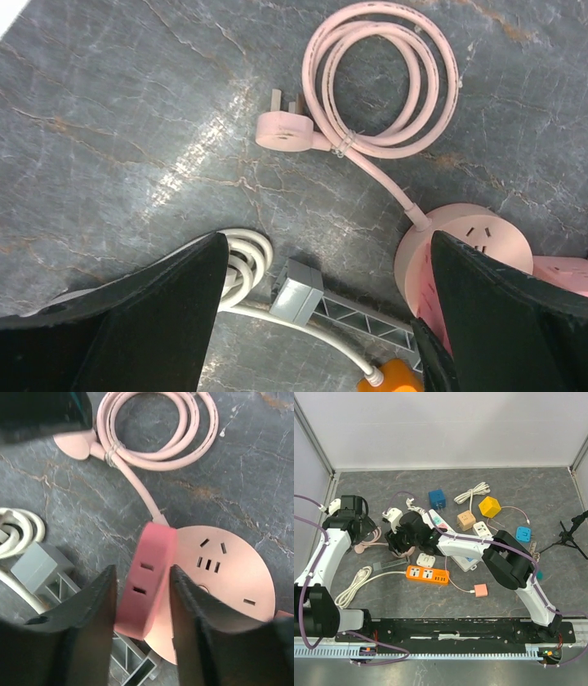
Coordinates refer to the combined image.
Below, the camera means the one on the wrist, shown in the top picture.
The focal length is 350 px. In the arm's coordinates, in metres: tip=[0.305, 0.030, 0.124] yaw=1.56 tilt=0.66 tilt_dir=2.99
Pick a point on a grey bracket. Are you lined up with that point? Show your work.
Grey bracket: at (301, 289)
Spot straight below the gripper: (311, 186)
Gap right in the image ≈ -0.010 m
Gap up in the image ≈ -0.067 m
Image right, in the arm's axes = (cos(yaw), sin(yaw)) = (cos(1.56), sin(1.56)) = (0.011, 1.000)
Image up, in the arm's axes = (-sin(yaw), cos(yaw)) = (-1.000, 0.011)
Move = gap right × image right + gap up × image up = -0.010 × (0.011, 1.000) + (-0.067) × (-1.000, 0.011) = (0.067, -0.011) m
Goal = tip + move = (0.305, 0.030) + (0.067, -0.011) = (0.372, 0.019) m
Distance to move = √(0.067² + (-0.011)²) = 0.068 m
Lined up (within 0.02 m)? 0.068 ≥ 0.02, so no
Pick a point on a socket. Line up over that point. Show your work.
Socket: at (470, 233)
Spot straight below the gripper: (311, 186)
Gap right in the image ≈ 0.111 m
Gap up in the image ≈ -0.031 m
Image right, in the arm's axes = (cos(yaw), sin(yaw)) = (cos(1.56), sin(1.56)) = (0.011, 1.000)
Image up, in the arm's axes = (-sin(yaw), cos(yaw)) = (-1.000, 0.011)
Move = gap right × image right + gap up × image up = 0.111 × (0.011, 1.000) + (-0.031) × (-1.000, 0.011) = (0.032, 0.111) m
Goal = tip + move = (0.305, 0.030) + (0.032, 0.111) = (0.337, 0.141) m
Distance to move = √(0.032² + 0.111²) = 0.116 m
Lined up before the move (within 0.02 m)? 0.116 ≥ 0.02, so no
